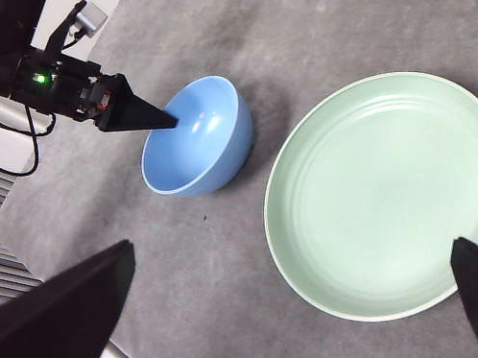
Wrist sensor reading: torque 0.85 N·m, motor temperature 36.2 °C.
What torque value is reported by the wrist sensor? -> The wrist sensor reports a torque of 0.85 N·m.
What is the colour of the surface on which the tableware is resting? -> Mottled grey
Side of the blue bowl near column 203, row 145 with respect to the end effector: left or right? -> Left, judging by the image.
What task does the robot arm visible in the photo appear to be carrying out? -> The robot arm appears to be handling a bowl near a plate.
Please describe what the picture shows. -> The picture shows a blue bowl at the tip of a black robotic gripper, beside a pale green plate on a grey surface, with dark gripper fingers at the edges of the view.
